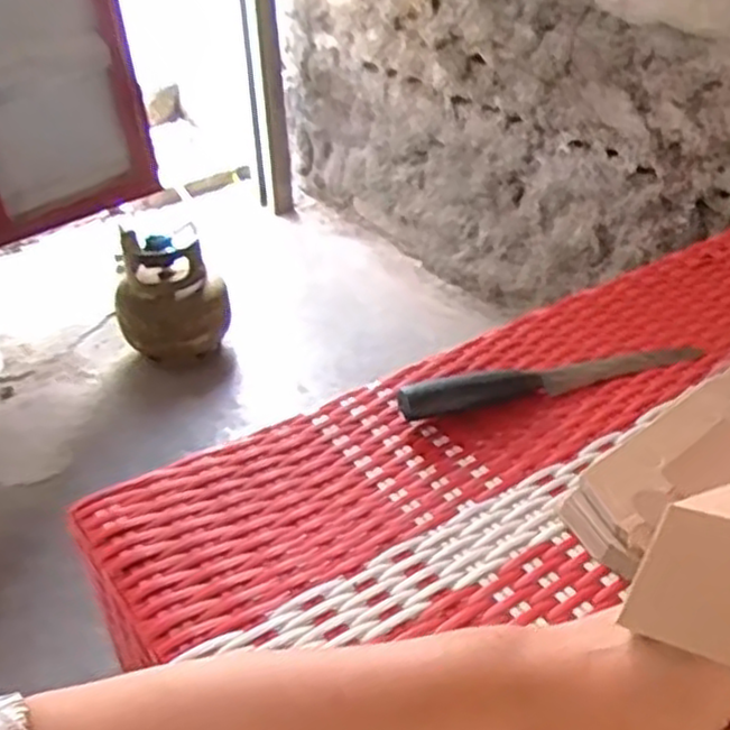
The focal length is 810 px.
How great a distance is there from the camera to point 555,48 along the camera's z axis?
1.71 m

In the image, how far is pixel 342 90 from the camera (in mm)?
2375

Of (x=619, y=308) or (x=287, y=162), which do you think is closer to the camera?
(x=619, y=308)

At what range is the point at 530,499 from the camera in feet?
1.65

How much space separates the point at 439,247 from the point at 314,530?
1818 millimetres

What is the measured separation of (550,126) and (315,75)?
93.5 cm

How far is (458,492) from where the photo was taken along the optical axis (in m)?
0.51

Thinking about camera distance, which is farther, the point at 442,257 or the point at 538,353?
the point at 442,257

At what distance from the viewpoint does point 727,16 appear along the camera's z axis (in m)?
1.36

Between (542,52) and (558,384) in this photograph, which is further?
(542,52)

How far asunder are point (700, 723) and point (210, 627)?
0.25 m

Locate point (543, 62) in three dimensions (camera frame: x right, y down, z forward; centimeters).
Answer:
(38.4, -64.7, 174.7)

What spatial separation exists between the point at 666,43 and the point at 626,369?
1113 mm

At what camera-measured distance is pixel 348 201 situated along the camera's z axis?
2.51 m

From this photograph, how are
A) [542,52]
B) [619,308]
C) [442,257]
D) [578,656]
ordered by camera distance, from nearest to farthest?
[578,656]
[619,308]
[542,52]
[442,257]

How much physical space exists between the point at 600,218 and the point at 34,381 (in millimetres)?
1281

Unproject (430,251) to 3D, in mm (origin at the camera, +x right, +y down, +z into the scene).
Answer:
(184, -314, 2269)

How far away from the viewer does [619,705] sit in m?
0.29

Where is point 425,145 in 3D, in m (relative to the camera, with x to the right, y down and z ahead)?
(0.157, -0.556, 2.081)

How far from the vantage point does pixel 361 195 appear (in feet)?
8.06

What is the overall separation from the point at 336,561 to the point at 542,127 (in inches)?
60.64

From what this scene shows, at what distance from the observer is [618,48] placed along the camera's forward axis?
1576 millimetres

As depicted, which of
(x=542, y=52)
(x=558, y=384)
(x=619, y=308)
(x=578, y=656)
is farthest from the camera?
(x=542, y=52)
